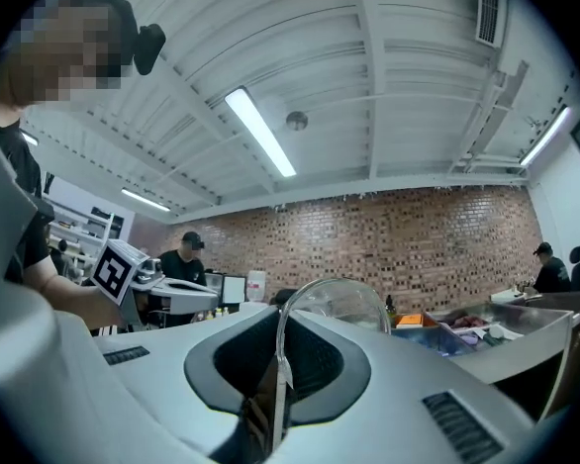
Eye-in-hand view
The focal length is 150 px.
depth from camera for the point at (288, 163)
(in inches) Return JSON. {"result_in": 95.1}
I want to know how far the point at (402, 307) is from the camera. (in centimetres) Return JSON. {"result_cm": 227.4}
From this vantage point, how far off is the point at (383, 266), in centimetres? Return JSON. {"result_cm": 261.5}
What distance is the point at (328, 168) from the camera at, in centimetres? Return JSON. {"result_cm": 337.6}
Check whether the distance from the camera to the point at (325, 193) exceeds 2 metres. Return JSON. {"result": true}
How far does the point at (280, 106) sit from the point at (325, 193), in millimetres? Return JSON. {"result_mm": 2090}
